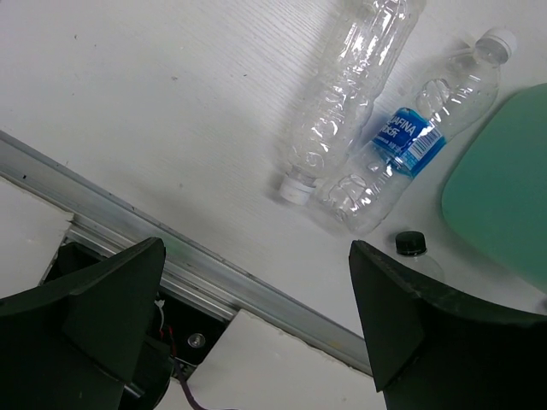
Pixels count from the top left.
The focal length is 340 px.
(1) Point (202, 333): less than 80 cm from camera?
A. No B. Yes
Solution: B
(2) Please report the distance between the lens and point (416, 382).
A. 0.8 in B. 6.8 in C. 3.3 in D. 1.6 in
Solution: C
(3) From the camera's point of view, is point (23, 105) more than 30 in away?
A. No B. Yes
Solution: A
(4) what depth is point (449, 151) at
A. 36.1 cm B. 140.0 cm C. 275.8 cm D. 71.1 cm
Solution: A
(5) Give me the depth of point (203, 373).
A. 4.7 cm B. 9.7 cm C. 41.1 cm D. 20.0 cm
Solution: C
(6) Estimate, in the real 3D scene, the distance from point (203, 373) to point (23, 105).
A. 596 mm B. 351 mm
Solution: B
